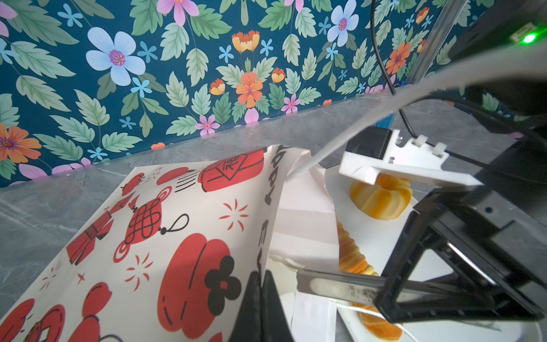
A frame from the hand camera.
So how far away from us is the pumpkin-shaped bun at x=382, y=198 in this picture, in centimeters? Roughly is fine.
31

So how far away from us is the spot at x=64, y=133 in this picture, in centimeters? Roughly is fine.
39

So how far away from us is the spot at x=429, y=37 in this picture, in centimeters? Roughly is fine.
59

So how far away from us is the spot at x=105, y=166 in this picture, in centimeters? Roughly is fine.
42

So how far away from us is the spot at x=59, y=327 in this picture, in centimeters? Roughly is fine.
14

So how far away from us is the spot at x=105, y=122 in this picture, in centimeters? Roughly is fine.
41

